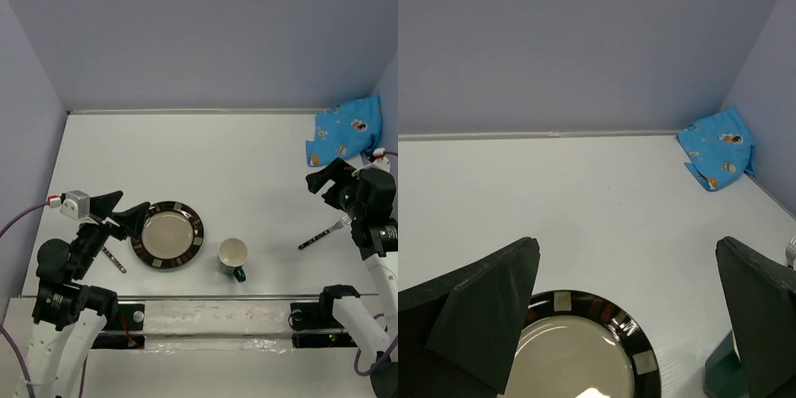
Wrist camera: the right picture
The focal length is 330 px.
1. How far should I advance the hand so its fingertips are level with the plate at (583, 357) (centimeters)? Use a full sentence.
The axial distance from the jaws to the plate at (583, 357) is 2 centimeters.
2. Check: the plate at (583, 357) lies to the left of the end effector? Answer yes or no.
Yes.
